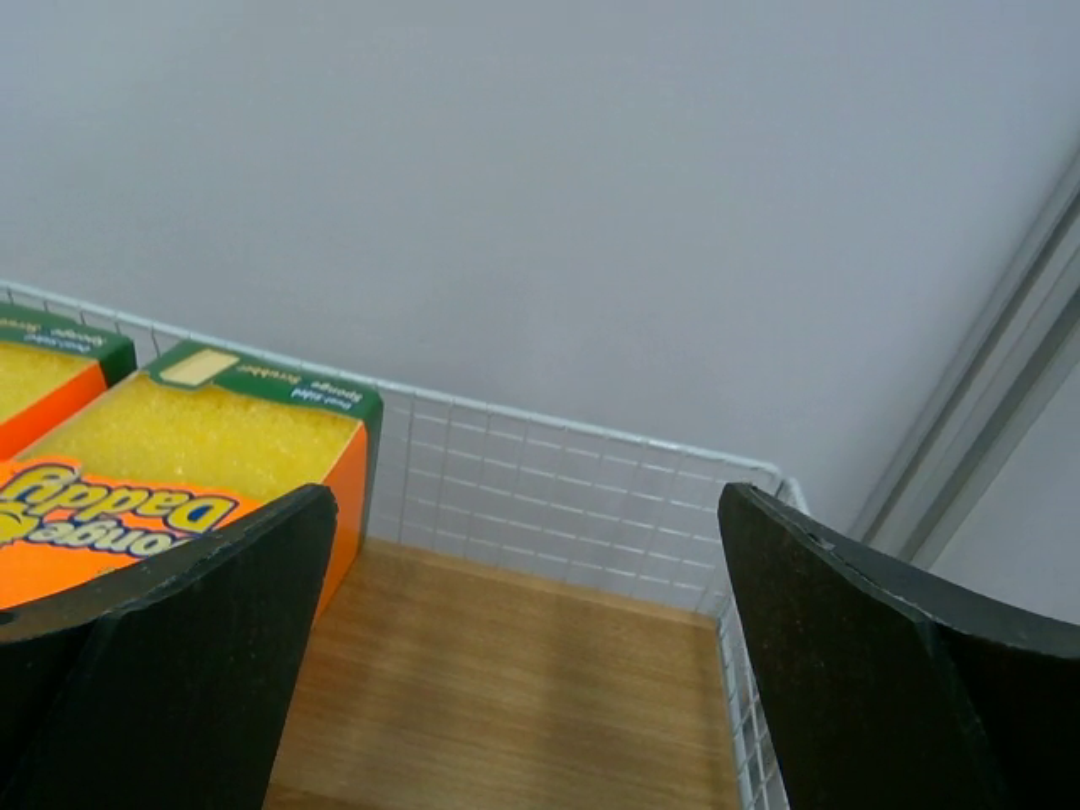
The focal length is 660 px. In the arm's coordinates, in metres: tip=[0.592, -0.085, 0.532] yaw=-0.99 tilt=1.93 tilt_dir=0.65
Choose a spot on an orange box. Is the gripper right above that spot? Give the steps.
Orange box: pixel (215, 431)
Going straight down, the gripper lands at: (462, 748)
Error right in the image ≈ -0.084 m
Error up in the image ≈ 0.040 m
Image right, in the arm's axes = (cos(yaw), sin(yaw)) = (cos(-0.99), sin(-0.99)) = (0.549, -0.836)
Image up, in the arm's axes = (-sin(yaw), cos(yaw)) = (0.836, 0.549)
Move = error right × image right + error up × image up = -0.084 × (0.549, -0.836) + 0.040 × (0.836, 0.549) = (-0.013, 0.092) m
New position = tip + move = (0.592, -0.085) + (-0.013, 0.092) = (0.579, 0.007) m
Distance to move = √((-0.013)² + 0.092²) = 0.093 m
Lined up (within 0.02 m)? 0.093 ≥ 0.02, so no
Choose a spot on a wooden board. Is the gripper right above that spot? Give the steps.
Wooden board: pixel (466, 684)
Going straight down, the gripper lands at: (462, 748)
Error right in the image ≈ -0.001 m
Error up in the image ≈ 0.021 m
Image right, in the arm's axes = (cos(yaw), sin(yaw)) = (cos(-0.99), sin(-0.99)) = (0.549, -0.836)
Image up, in the arm's axes = (-sin(yaw), cos(yaw)) = (0.836, 0.549)
Move = error right × image right + error up × image up = -0.001 × (0.549, -0.836) + 0.021 × (0.836, 0.549) = (0.017, 0.012) m
New position = tip + move = (0.592, -0.085) + (0.017, 0.012) = (0.609, -0.073) m
Distance to move = √(0.017² + 0.012²) = 0.021 m
Lined up (within 0.02 m)? 0.021 ≥ 0.02, so no
